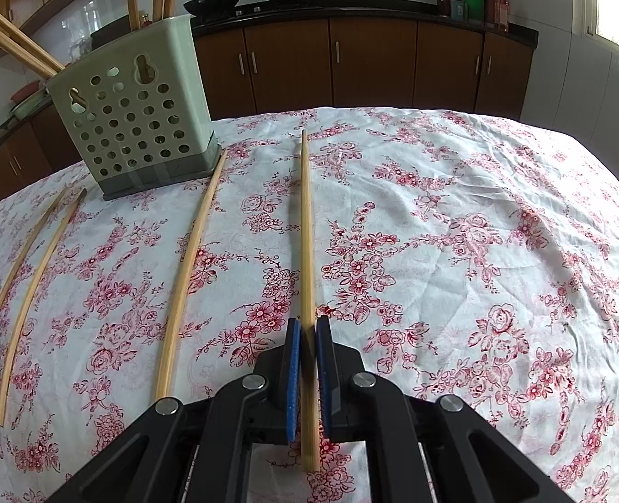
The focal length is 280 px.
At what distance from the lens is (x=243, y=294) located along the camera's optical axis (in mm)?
147

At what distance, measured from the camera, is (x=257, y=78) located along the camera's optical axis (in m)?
1.13

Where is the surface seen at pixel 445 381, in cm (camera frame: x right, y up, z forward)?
(6.1, -5.8, 10.6)

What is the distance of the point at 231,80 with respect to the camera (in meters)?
1.12

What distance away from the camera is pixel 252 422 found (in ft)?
0.22

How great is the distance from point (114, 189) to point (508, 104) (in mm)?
1822

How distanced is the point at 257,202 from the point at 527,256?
7.67 inches

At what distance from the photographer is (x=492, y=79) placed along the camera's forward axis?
1066 mm

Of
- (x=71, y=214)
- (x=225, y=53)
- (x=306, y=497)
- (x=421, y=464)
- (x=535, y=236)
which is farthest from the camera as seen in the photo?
(x=225, y=53)

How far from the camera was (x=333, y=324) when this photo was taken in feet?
0.43

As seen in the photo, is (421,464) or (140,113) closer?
(421,464)

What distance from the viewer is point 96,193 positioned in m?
0.24

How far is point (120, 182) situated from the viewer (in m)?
0.22

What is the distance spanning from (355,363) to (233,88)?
1.39m

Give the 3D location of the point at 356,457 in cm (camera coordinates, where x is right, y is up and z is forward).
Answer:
(1.9, -8.2, 8.9)

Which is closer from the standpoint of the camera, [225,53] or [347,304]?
[347,304]

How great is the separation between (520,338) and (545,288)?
0.05 meters

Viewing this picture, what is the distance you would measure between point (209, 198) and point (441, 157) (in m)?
0.20

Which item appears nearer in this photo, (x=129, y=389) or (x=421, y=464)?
(x=421, y=464)

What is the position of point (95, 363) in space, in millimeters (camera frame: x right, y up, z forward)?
(-124, -64, 118)

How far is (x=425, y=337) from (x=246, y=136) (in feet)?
0.83

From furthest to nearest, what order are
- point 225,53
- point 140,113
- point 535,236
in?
1. point 225,53
2. point 140,113
3. point 535,236

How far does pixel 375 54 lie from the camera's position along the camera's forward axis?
1.05 metres
